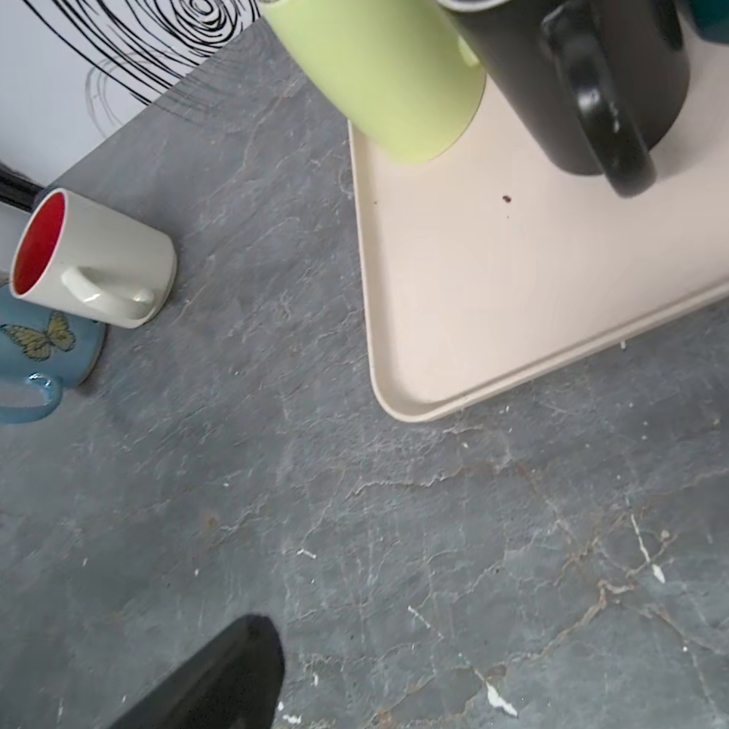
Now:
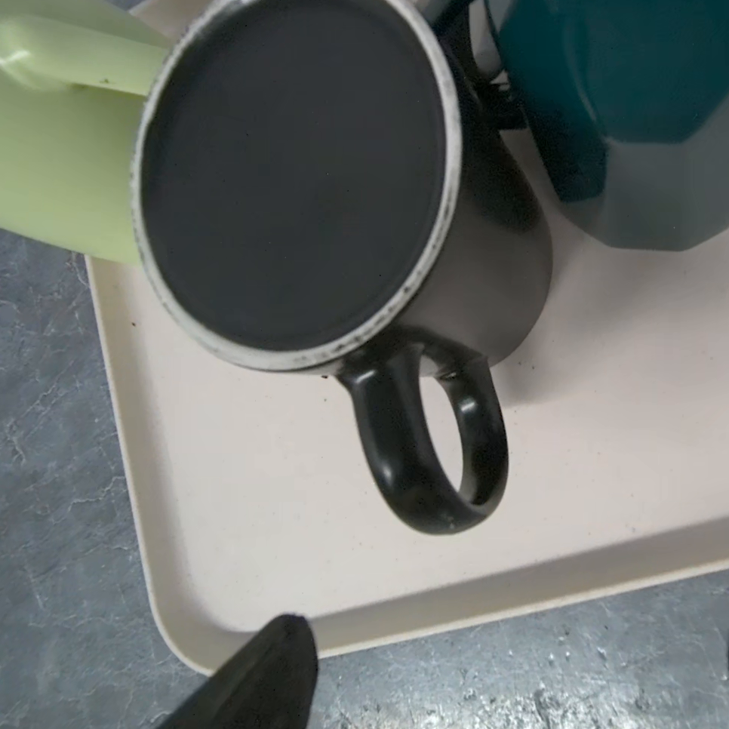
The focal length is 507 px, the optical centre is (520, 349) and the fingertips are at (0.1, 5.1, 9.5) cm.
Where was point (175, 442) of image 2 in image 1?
[394, 275]
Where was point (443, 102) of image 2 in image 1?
out of view
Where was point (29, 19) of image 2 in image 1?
out of view
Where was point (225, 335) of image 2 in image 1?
[465, 0]
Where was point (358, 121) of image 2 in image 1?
out of view
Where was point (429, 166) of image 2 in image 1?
out of view
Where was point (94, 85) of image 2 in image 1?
out of view
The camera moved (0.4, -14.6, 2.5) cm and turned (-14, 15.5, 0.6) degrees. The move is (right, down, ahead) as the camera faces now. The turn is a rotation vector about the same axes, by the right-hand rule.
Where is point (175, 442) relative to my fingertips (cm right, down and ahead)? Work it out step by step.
Match in image 1: (394, 275)
Lens distortion: small
Corrected for the turn = (394, 275) rotated by (14, -15.5, -0.6) degrees = (215, 125)
Disparity in y = 125 - 442 = -317 px
Pixels from centre = 125 - 349 = -224 px
Depth = (focal length · move down - pixels from centre · move ahead) / disparity = (507 · (-14.6) - (-224) · 2.5) / (-317) = (-7402.2 - (-560)) / (-317) = -6842.2 / (-317) = 21.6 cm
Right of the camera ≈ -14.8 cm
Down from the camera ≈ 3.7 cm
From the fingertips = (right, down, depth) - fingertips = (-14.8, 3.7, 21.6) - (0.1, 5.1, 9.5) = (-14.9, -1.4, 12.1) cm
Would the fingertips close on that exact spot? no
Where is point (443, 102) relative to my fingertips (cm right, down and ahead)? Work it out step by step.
Match in image 1: out of view, so can't triangulate
Estimated depth ≈ 9.6 cm
Right of the camera ≈ -1.5 cm
Down from the camera ≈ -4.4 cm
From the fingertips = (right, down, depth) - fingertips = (-1.5, -4.4, 9.6) - (0.1, 5.1, 9.5) = (-1.6, -9.5, 0.1) cm
Would the fingertips close on that exact spot? no
